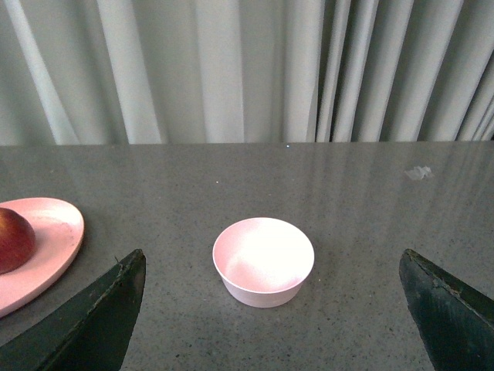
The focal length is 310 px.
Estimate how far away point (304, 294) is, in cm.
36.6
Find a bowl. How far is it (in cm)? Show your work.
Pixel: (262, 262)
Edge pixels: (245, 219), (286, 302)
Apparent span = √((286 - 245)² + (302 - 219)²) = 93 px
True span ≈ 11.9 cm
Depth = focal length · true span / apparent span = 310 · 11.9 / 93 = 39.7 cm
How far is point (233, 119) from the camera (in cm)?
68.8
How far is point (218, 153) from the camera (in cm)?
67.8
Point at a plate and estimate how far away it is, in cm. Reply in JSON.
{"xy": [46, 240], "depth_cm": 43.3}
